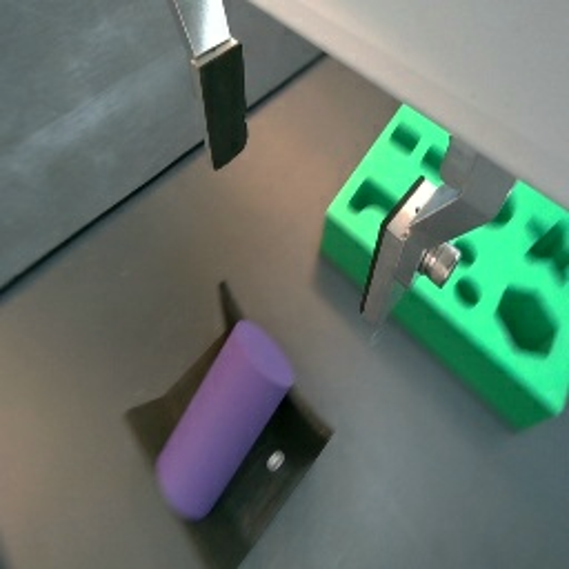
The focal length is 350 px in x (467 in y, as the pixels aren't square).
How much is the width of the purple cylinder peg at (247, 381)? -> 47mm
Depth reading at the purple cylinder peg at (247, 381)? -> 219mm
